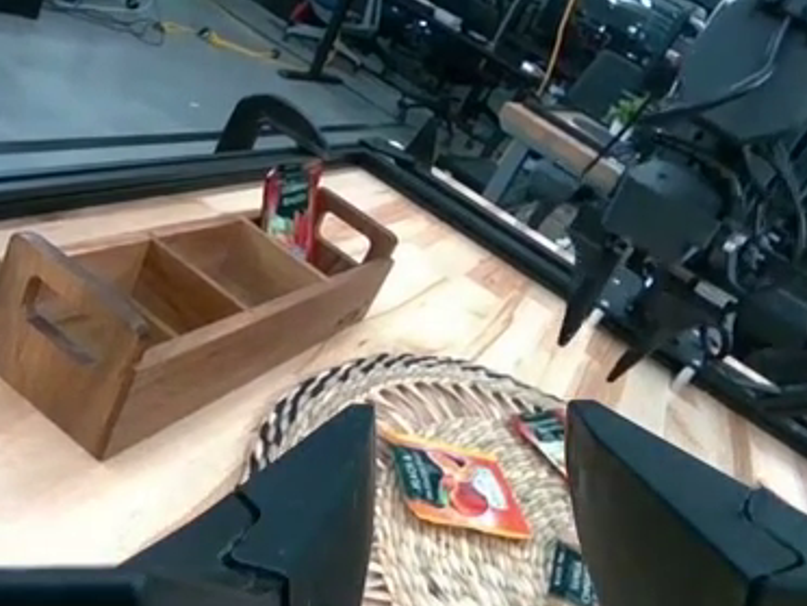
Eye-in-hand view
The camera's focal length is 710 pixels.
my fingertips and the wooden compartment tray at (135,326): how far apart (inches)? 7.3
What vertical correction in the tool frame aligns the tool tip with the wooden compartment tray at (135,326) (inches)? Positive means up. -1.4
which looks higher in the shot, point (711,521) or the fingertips the fingertips
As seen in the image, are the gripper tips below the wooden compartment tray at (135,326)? yes
